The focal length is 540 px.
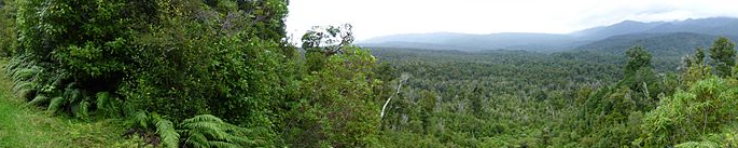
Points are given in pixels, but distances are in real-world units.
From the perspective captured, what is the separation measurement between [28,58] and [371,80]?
11280 millimetres

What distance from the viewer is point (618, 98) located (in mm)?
51882

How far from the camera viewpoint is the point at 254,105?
11.6 m

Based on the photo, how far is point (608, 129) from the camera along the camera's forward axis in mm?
50583

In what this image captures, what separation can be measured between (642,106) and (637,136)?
12095 mm

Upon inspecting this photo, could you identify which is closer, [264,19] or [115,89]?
[115,89]

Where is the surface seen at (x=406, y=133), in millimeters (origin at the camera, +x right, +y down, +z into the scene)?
(3258, 5228, 47885)

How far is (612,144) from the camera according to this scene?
46.9 meters

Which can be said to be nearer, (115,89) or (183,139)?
(183,139)

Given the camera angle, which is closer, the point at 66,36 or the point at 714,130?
the point at 66,36

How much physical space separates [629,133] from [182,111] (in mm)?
39738

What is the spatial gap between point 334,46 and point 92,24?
9.77 m

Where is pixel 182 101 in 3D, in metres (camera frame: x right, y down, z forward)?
(-3.67, 0.53, 10.51)

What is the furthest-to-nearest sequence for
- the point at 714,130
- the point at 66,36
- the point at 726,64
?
1. the point at 726,64
2. the point at 714,130
3. the point at 66,36

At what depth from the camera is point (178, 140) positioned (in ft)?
30.5

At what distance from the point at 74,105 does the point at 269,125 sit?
4.12m

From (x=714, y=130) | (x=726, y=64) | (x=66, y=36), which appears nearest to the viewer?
(x=66, y=36)

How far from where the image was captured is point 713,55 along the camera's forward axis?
49.2 meters

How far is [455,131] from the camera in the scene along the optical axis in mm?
69835

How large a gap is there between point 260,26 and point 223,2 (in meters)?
2.43

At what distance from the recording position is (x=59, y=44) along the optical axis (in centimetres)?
1158

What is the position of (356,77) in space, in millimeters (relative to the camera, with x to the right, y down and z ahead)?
(-418, 99, 16511)

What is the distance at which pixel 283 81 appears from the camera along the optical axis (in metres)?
14.5
